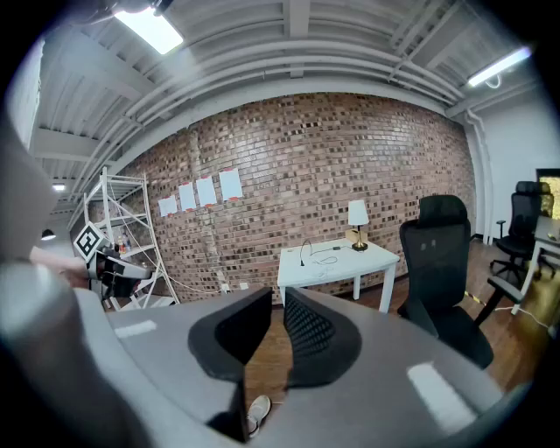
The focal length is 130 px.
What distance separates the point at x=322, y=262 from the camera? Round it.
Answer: 0.88 m
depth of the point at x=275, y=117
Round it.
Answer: 1.14 m
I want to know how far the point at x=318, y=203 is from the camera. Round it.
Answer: 1.25 m
